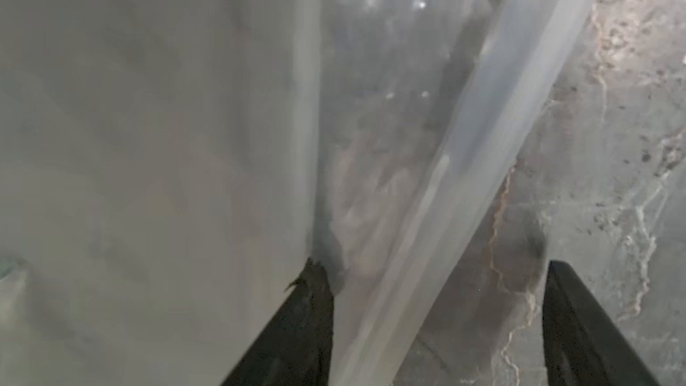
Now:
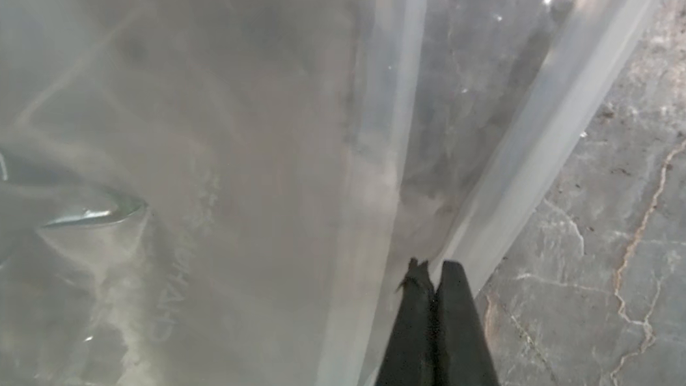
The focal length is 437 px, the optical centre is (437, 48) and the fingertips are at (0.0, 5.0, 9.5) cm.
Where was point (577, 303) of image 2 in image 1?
[454, 283]
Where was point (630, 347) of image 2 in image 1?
[516, 320]
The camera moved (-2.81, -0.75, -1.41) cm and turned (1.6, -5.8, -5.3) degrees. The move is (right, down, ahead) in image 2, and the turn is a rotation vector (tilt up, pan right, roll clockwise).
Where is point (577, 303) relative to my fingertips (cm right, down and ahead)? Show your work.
In image 1: (454, 283)
Lens distortion: small
With the camera's turn undone = (454, 283) rotated by (-1.6, 5.8, 5.3) degrees = (476, 303)
Shift in x = 476 − 577 = -101 px
Pixels from centre = 476 − 437 = 39 px
Depth = (focal length × move right − pixels from centre × move ahead) / shift = (437 × (-2.81) − 39 × (-1.41)) / (-101) = (-1227.97 − (-54.99)) / (-101) = -1172.98 / (-101) = 11.6 cm
Right of the camera ≈ 3.8 cm
Down from the camera ≈ 6.3 cm
From the fingertips = (right, down, depth) − fingertips = (3.8, 6.3, 11.6) − (0.0, 5.0, 9.5) = (3.8, 1.3, 2.1) cm
Would closing now pinch that exact spot? no
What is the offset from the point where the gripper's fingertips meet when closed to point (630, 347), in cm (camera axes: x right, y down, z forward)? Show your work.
In image 1: (516, 320)
Lens distortion: small
With the camera's turn undone = (516, 320) rotated by (-1.6, 5.8, 5.3) degrees = (537, 352)
Shift in x = 537 − 630 = -93 px
Pixels from centre = 537 − 437 = 100 px
Depth = (focal length × move right − pixels from centre × move ahead) / shift = (437 × (-2.81) − 100 × (-1.41)) / (-93) = (-1227.97 − (-141)) / (-93) = -1086.97 / (-93) = 11.7 cm
Right of the camera ≈ 5.2 cm
Down from the camera ≈ 7.5 cm
From the fingertips = (right, down, depth) − fingertips = (5.2, 7.5, 11.7) − (0.0, 5.0, 9.5) = (5.2, 2.5, 2.2) cm
Would closing now pinch that exact spot? no
